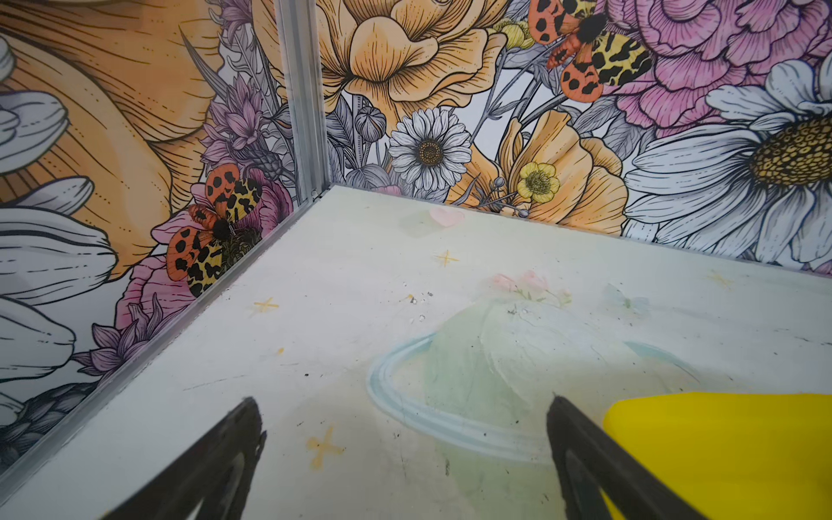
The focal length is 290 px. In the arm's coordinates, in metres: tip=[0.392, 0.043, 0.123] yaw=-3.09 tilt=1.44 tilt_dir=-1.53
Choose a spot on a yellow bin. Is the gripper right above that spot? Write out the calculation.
Yellow bin: pixel (738, 452)
Going straight down, the gripper lands: below the image
Offset right in the image ≈ 0.183 m
Offset up in the image ≈ 0.021 m
Image right, in the arm's axes = (cos(yaw), sin(yaw)) = (cos(-3.09), sin(-3.09)) = (-0.999, -0.052)
Image up, in the arm's axes = (-sin(yaw), cos(yaw)) = (0.052, -0.999)
Move = offset right × image right + offset up × image up = 0.183 × (-0.999, -0.052) + 0.021 × (0.052, -0.999) = (-0.182, -0.030) m
Goal = tip + move = (0.392, 0.043) + (-0.182, -0.030) = (0.210, 0.013) m
Length of the move = √((-0.182)² + (-0.030)²) = 0.184 m
Lined up (within 0.02 m)? 0.184 ≥ 0.02, so no
